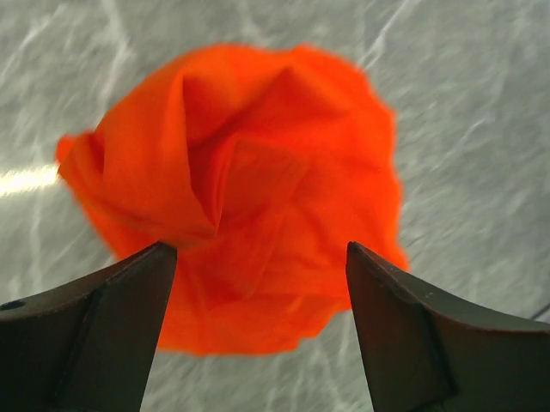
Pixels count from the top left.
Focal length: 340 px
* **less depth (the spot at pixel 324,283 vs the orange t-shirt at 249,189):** orange t-shirt at 249,189
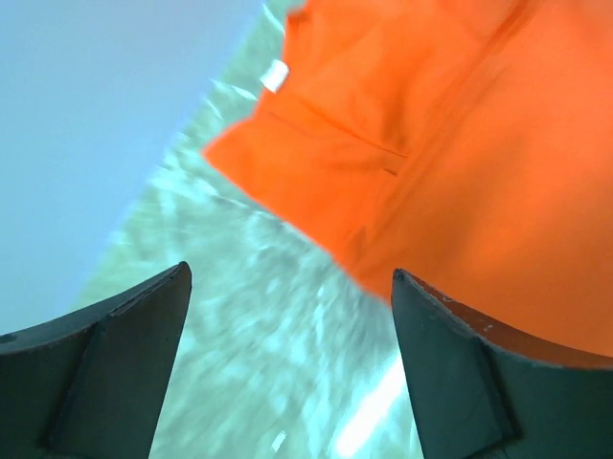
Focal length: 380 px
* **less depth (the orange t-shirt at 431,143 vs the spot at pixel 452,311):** spot at pixel 452,311
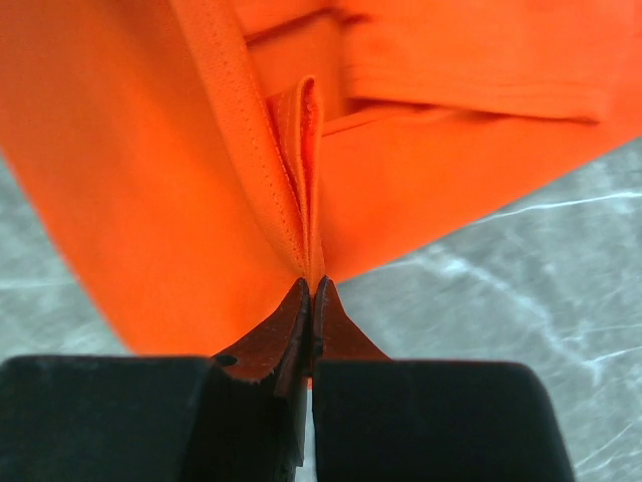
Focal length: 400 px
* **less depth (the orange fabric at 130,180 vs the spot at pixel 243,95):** spot at pixel 243,95
